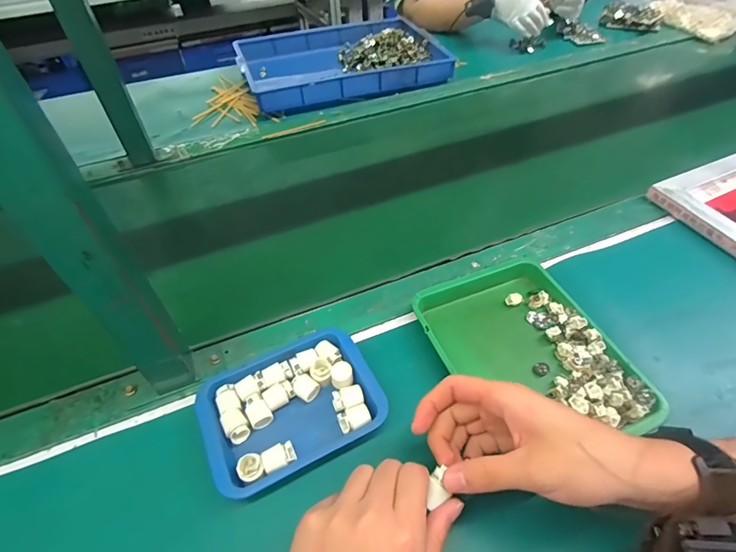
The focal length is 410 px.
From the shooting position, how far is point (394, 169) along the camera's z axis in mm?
655

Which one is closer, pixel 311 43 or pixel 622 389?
pixel 622 389

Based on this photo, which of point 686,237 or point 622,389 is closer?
point 622,389

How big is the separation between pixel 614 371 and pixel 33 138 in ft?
1.589

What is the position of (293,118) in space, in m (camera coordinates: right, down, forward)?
(-0.136, -0.287, 0.758)

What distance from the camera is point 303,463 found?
357 mm

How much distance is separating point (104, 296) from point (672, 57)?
4.186 ft

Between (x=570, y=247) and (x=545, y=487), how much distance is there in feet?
1.150

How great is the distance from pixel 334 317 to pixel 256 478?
0.613ft

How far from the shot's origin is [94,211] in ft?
0.891

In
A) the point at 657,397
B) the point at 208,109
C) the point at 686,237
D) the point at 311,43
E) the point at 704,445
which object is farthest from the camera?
the point at 311,43

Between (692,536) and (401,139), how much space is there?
701 millimetres

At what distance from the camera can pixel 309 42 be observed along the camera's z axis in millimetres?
924

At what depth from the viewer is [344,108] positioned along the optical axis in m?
0.784

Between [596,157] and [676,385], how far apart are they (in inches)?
25.93

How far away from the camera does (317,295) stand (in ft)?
2.051

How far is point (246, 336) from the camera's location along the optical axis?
0.460 m

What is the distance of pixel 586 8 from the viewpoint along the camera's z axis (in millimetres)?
1124

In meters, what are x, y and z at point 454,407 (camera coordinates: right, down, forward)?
(0.070, 0.105, 0.333)

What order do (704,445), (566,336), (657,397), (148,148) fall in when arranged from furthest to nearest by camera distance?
1. (148,148)
2. (566,336)
3. (657,397)
4. (704,445)

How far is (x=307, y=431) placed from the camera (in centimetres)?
37.7

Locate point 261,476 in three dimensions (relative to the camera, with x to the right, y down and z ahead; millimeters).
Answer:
(-89, 167, 345)

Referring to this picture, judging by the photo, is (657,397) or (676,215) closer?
(657,397)
